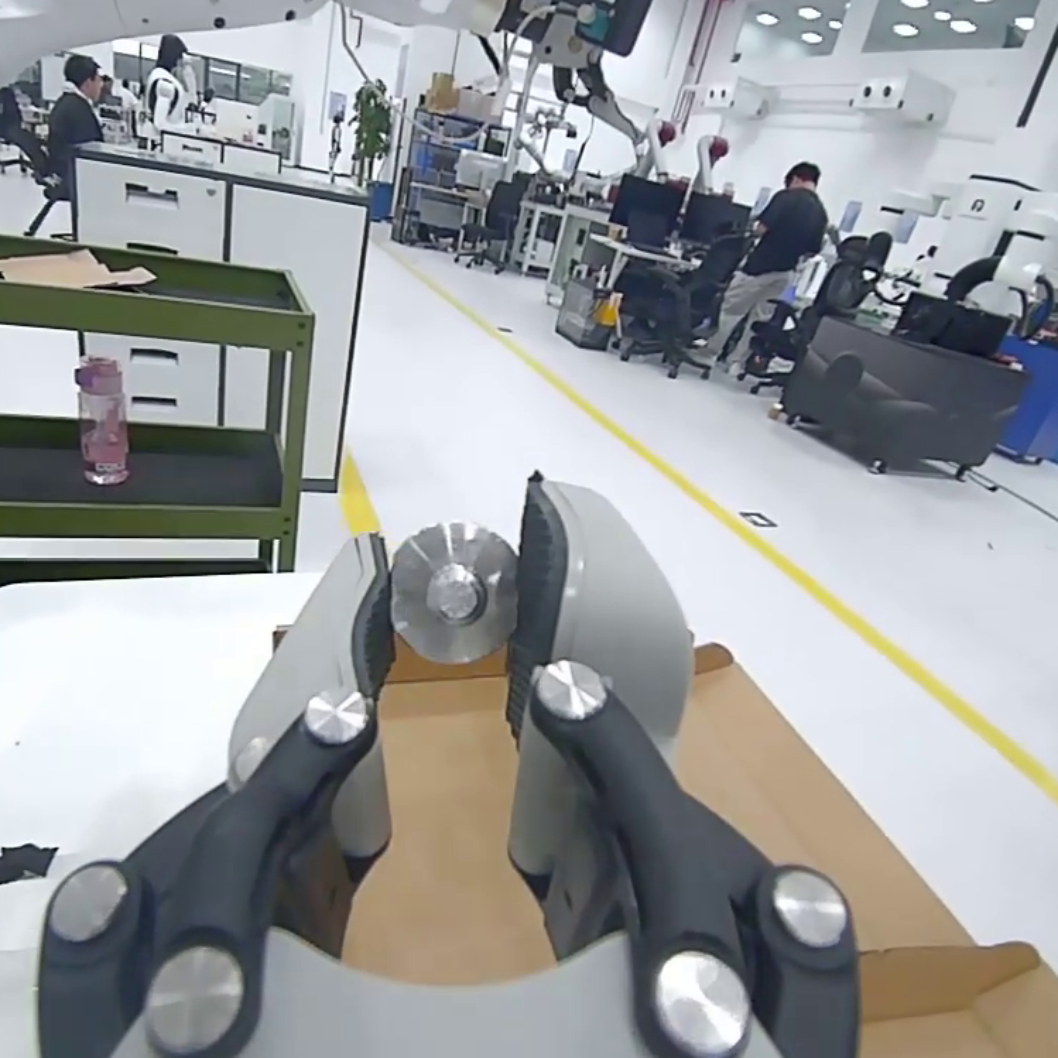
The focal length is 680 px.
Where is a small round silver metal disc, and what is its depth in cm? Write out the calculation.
Location: (454, 593)
Endpoints: (453, 523), (453, 663)
Apparent span = 663 - 523 = 140 px
Actual span ≈ 2.7 cm
Distance = focal length × actual span / apparent span = 680 × 2.7 / 140 = 13.1 cm
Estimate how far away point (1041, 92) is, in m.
4.787
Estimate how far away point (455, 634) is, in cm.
13.2
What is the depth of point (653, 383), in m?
4.271
